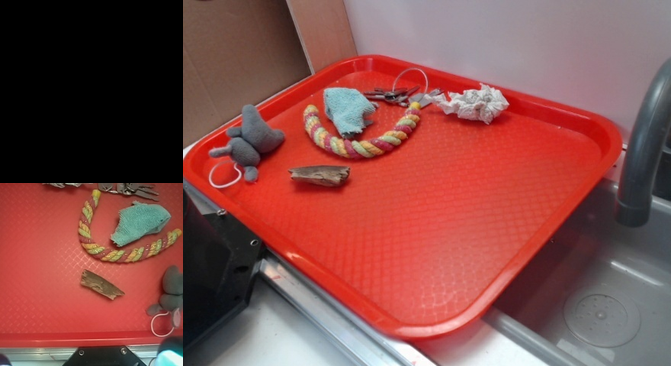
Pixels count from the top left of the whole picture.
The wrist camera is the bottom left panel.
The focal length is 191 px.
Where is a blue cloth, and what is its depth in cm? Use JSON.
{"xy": [139, 223], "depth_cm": 26.7}
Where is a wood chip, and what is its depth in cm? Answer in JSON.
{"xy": [102, 284], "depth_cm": 27.6}
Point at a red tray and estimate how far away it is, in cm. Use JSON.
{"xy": [17, 271], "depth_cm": 28.7}
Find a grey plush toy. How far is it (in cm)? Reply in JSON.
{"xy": [175, 290], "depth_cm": 26.0}
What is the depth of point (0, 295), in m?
0.286
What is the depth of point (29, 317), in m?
0.286
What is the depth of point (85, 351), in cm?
28.1
